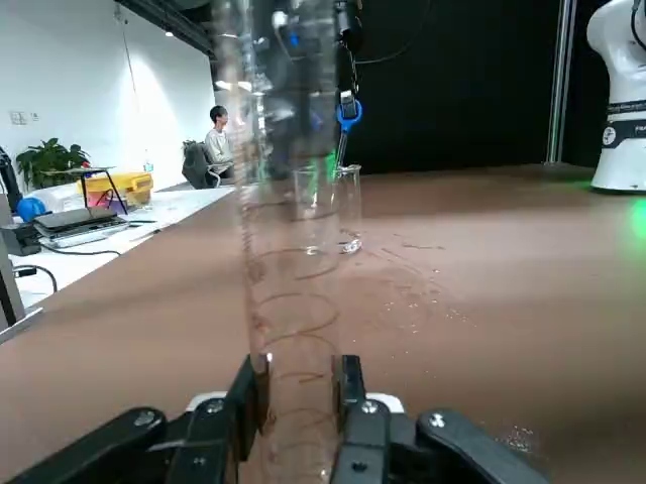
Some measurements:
Query: Would the cylinder at (288, 243) be farther from the viewpoint than the surface at (178, 257)? Return a boolean.
Result: false
Query: Depth estimate for the surface at (25, 278), please.
Result: 56.9 cm, roughly.
Query: If you stretched a string from the cylinder at (288, 243) straight to the surface at (542, 36), how long would it be?
Result: I get 155.8 cm.
Query: Give me the depth of the surface at (530, 419).
Result: Somewhere near 23.2 cm.
Query: Distance of the surface at (328, 100) from the lens?
Result: Somewhere near 10.6 cm.
Query: Tell me the distance between the camera and the surface at (542, 36).
Result: I'd estimate 129.3 cm.
Query: For this image, determine the depth of the surface at (336, 444).
Result: The depth is 13.5 cm.
